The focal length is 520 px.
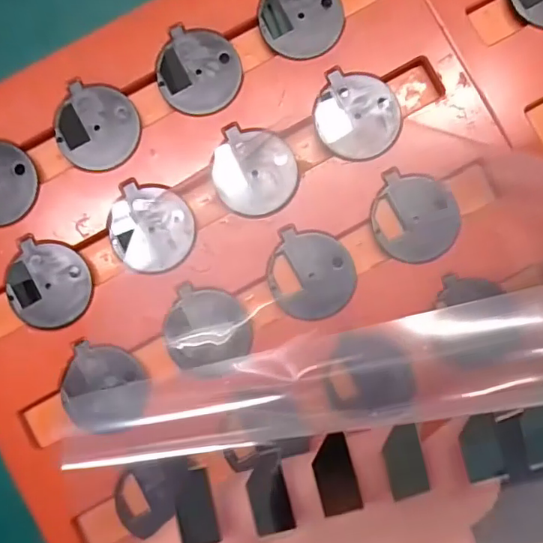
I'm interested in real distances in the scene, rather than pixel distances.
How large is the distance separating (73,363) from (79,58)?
0.106 meters

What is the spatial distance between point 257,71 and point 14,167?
9.1 centimetres

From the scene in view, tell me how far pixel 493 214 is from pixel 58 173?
0.153 metres

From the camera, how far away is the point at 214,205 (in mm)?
179

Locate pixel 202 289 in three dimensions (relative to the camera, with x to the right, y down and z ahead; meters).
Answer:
(-0.024, 0.006, 0.178)

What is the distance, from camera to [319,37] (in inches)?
7.16

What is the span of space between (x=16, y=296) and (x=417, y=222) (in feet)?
0.459

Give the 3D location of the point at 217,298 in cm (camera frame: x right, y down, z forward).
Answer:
(-1.8, 0.9, 17.9)

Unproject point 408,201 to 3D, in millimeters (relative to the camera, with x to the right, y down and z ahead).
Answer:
(47, -24, 178)

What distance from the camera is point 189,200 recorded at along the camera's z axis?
17.9 cm

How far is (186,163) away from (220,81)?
31 millimetres

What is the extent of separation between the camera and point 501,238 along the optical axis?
179 millimetres

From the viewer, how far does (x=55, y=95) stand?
182 millimetres

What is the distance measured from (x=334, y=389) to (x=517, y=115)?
11.3 centimetres

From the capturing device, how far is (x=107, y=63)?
18.2cm

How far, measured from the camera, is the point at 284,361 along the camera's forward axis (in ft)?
0.583

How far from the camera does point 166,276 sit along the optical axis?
0.587 ft

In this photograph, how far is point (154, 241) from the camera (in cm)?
17.8
